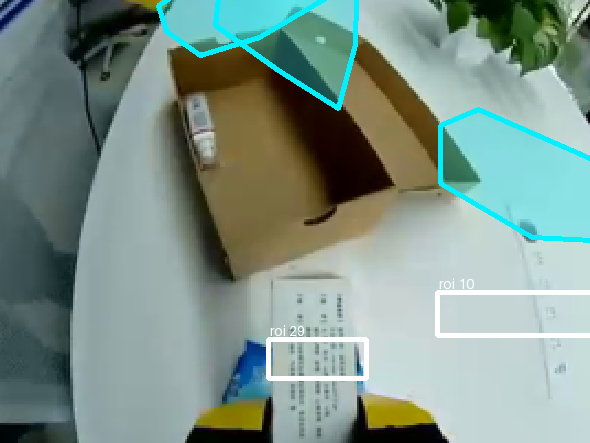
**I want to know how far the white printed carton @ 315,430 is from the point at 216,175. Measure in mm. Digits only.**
305

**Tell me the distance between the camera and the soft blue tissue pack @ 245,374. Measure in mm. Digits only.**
218

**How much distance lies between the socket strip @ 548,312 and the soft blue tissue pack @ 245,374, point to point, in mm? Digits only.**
400

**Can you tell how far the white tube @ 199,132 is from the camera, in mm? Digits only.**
342

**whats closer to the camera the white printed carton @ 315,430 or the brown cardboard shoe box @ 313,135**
white printed carton

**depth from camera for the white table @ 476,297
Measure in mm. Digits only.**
313

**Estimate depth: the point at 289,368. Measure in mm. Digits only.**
93

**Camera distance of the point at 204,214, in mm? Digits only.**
328

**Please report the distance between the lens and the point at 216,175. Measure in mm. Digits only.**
346

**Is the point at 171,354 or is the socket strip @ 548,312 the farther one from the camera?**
socket strip @ 548,312

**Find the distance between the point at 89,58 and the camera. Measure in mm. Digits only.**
1631

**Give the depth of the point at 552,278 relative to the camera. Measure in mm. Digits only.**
337

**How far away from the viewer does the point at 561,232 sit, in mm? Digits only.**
379

